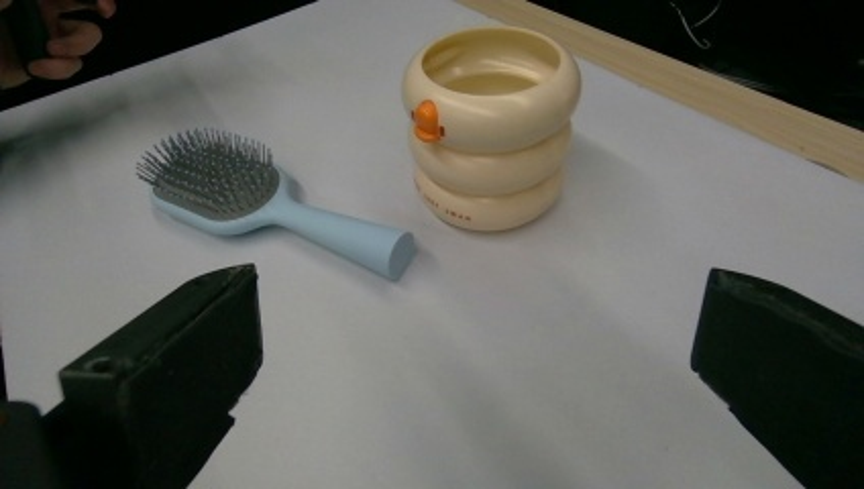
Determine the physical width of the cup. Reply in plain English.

That'd be about 4 inches.

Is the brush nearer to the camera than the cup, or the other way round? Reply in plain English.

The closer one is the cup.

